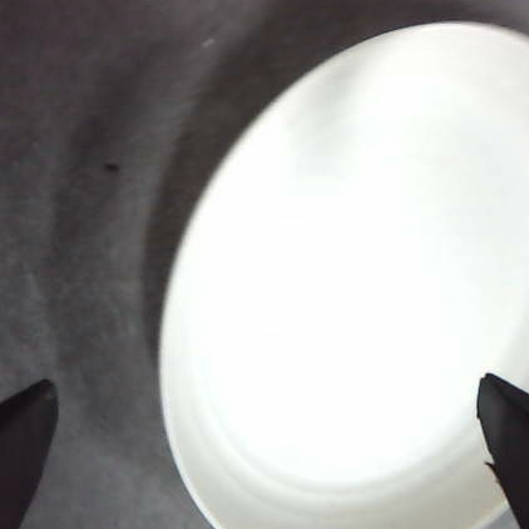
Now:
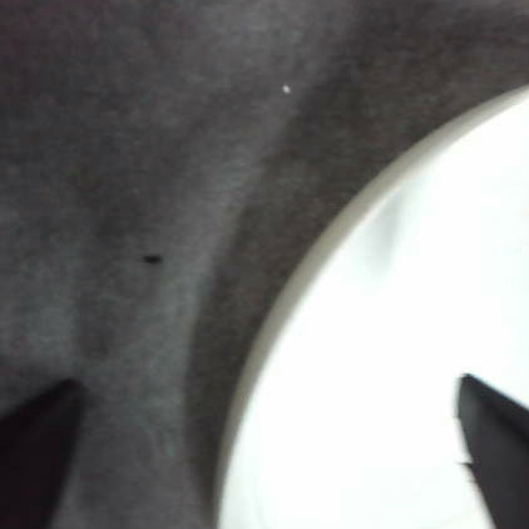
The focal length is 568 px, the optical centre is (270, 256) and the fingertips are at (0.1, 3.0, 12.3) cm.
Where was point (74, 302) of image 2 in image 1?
[52, 195]
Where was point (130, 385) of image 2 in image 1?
[97, 267]
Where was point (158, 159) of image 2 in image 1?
[113, 90]
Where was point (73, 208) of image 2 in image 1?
[49, 121]
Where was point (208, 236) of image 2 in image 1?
[154, 153]
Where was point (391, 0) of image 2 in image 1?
out of view
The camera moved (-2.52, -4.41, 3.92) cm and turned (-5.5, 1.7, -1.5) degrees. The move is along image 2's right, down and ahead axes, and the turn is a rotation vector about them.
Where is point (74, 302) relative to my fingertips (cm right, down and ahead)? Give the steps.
Same point in image 1: (52, 195)
Lens distortion: small
Corrected for the turn = (52, 195) rotated by (5.5, -1.7, 1.5) degrees = (31, 132)
Parallax in y = 132 − 302 = -170 px
Pixels from centre = 132 − 256 = -124 px
Depth = (focal length × move down − pixels from centre × move ahead) / parallax = (568 × (-4.41) − (-124) × 3.92) / (-170) = (-2504.88 − (-486.08)) / (-170) = -2018.8 / (-170) = 11.9 cm
Right of the camera = (x − centre x) × depth / focal length = (74 − 270) × 11.9 / 568 = -4.1 cm
Down from the camera = (y − centre y) × depth / focal length = (302 − 256) × 11.9 / 568 = 1.0 cm
Offset = (right, down, depth) − fingertips = (-4.1, 1.0, 11.9) − (0.1, 3.0, 12.3) = (-4.2, -2.0, -0.4) cm
Is that point where the fingertips would close? no
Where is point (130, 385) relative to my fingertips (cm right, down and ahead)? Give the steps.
Same point in image 1: (97, 267)
Lens distortion: small
Corrected for the turn = (97, 267) rotated by (5.5, -1.7, 1.5) degrees = (78, 207)
Parallax in y = 207 − 385 = -178 px
Pixels from centre = 207 − 256 = -49 px
Depth = (focal length × move down − pixels from centre × move ahead) / parallax = (568 × (-4.41) − (-49) × 3.92) / (-178) = (-2504.88 − (-192.08)) / (-178) = -2312.8 / (-178) = 13.0 cm
Right of the camera = (x − centre x) × depth / focal length = (130 − 270) × 13.0 / 568 = -3.2 cm
Down from the camera = (y − centre y) × depth / focal length = (385 − 256) × 13.0 / 568 = 3.0 cm
Offset = (right, down, depth) − fingertips = (-3.2, 3.0, 13.0) − (0.1, 3.0, 12.3) = (-3.3, 0.0, 0.7) cm
Is that point where the fingertips would close? maybe
